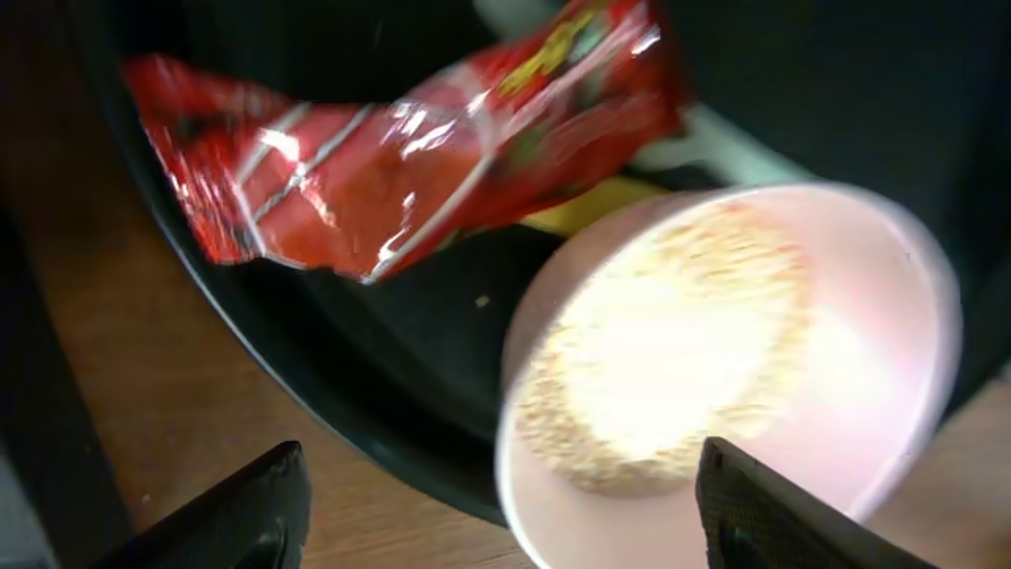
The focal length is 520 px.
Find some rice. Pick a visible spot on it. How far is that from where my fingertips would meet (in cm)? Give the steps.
Where the fingertips would meet: pixel (505, 466), depth ≈ 9.5 cm
Rice: pixel (665, 369), depth ≈ 16.0 cm
Ahead = object depth - fingertip depth = 16.0 - 9.5 = 6.5 cm
Right of the fingertips ≈ 4.9 cm
Down from the fingertips ≈ -0.8 cm
Total distance = √(ahead² + right² + down²) = √(6.5² + 4.9² + (-0.8)²) = 8.2 cm
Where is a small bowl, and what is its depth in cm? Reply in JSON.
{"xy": [847, 437], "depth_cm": 15.5}
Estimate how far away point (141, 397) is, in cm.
13.6
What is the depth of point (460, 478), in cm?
15.7
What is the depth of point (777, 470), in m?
0.165
